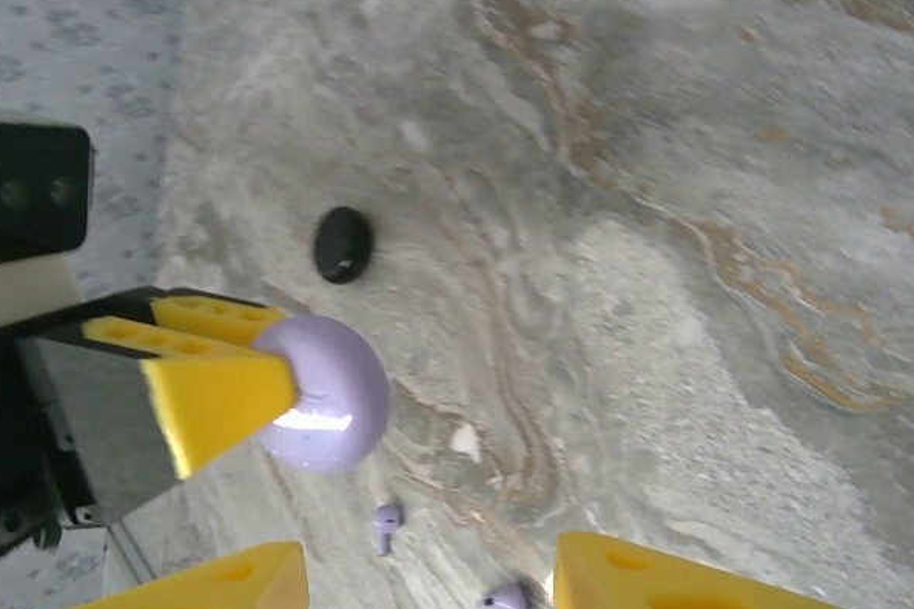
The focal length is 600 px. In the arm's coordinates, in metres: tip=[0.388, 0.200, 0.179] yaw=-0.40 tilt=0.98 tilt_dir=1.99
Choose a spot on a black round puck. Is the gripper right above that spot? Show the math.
Black round puck: pixel (344, 238)
Going straight down, the gripper lands at: (785, 485)
Gap right in the picture ≈ -0.223 m
Gap up in the picture ≈ 0.139 m
Picture right, in the arm's axes = (cos(yaw), sin(yaw)) = (cos(-0.40), sin(-0.40)) = (0.921, -0.389)
Picture up, in the arm's axes = (-sin(yaw), cos(yaw)) = (0.389, 0.921)
Move = gap right · picture right + gap up · picture up = -0.223 · (0.921, -0.389) + 0.139 · (0.389, 0.921) = (-0.151, 0.215) m
New position = tip + move = (0.388, 0.200) + (-0.151, 0.215) = (0.237, 0.415) m
Length of the move = √((-0.151)² + 0.215²) = 0.263 m
Lined up (within 0.02 m)? 0.263 ≥ 0.02, so no
